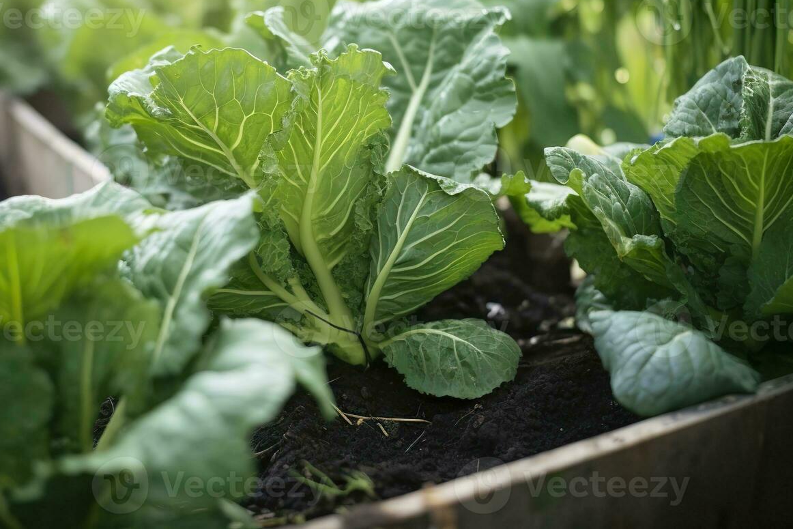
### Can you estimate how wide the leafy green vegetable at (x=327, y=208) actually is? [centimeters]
About 36.8 cm.

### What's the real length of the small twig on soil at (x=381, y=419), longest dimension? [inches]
About 3.0 in.

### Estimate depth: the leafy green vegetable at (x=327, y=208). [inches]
About 36.6 in.

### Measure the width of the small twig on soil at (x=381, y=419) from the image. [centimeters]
About 0.3 cm.

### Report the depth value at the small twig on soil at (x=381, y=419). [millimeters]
About 918 mm.

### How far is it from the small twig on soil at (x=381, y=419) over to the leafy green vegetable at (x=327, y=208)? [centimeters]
About 17.4 cm.

